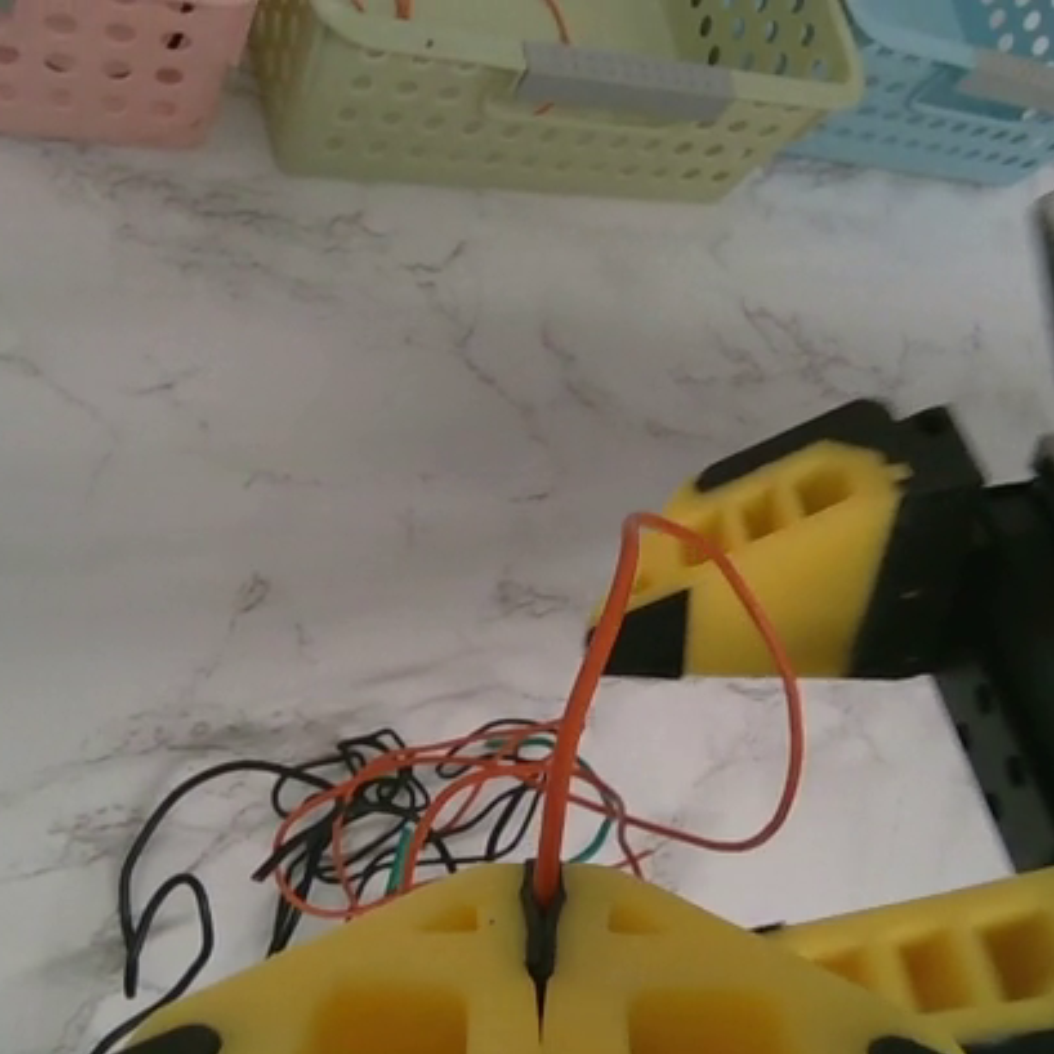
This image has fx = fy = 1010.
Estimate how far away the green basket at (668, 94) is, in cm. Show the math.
Actual size ≈ 20.8 cm
Edges: (264, 99), (856, 99)
Size in pixels = 856 − 264 = 592 px
Distance = focal length × actual size ÷ size in pixels = 1010 × 20.8 ÷ 592 = 35.5 cm
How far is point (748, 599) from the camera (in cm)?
18.6
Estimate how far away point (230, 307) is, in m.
0.328
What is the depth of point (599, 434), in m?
0.378
